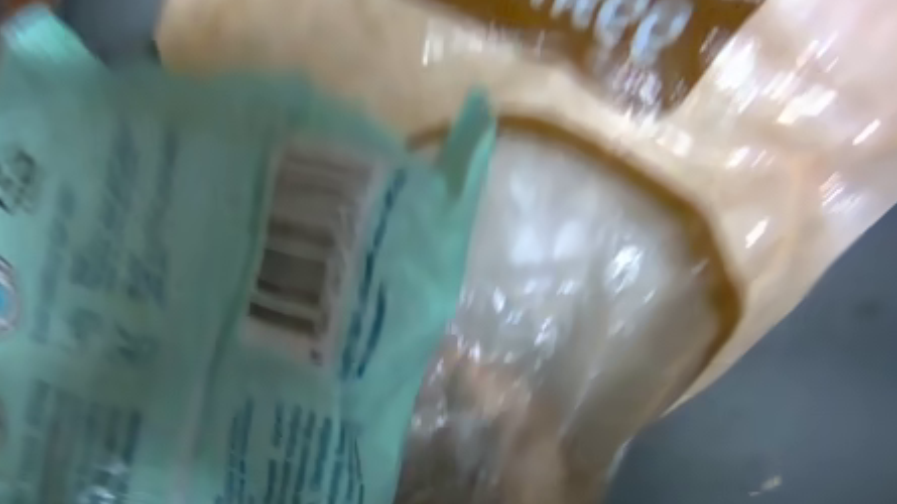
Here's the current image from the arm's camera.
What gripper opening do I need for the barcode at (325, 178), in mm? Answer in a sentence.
The barcode at (325, 178) measures 12 mm across.
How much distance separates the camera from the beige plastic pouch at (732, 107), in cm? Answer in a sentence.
In this image, the depth of the beige plastic pouch at (732, 107) is roughly 11.5 cm.
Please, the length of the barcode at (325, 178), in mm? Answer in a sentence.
Measured end to end, the barcode at (325, 178) is approximately 26 mm.
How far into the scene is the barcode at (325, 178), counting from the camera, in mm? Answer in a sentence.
The barcode at (325, 178) lies at roughly 85 mm from the camera.
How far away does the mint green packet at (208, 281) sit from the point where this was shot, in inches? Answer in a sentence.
From the viewpoint of this photo, the mint green packet at (208, 281) is 3.5 in away.
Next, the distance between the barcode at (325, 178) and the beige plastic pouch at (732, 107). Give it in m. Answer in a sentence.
The segment joining the barcode at (325, 178) and the beige plastic pouch at (732, 107) has a length of 0.079 m.
